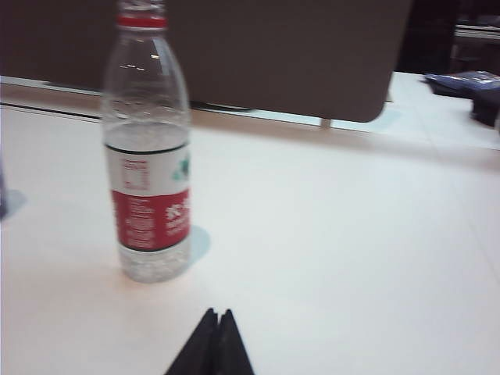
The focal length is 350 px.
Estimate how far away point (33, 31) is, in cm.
75.5
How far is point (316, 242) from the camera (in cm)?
38.4
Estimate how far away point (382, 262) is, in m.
0.363
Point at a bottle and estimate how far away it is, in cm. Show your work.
Location: (147, 148)
Edge pixels: (103, 143), (189, 137)
Size in pixels = √((189 − 103)² + (143 − 137)²) = 86 px
Actual size ≈ 6.3 cm
Depth = focal length × actual size / size in pixels = 350 × 6.3 / 86 = 25.6 cm
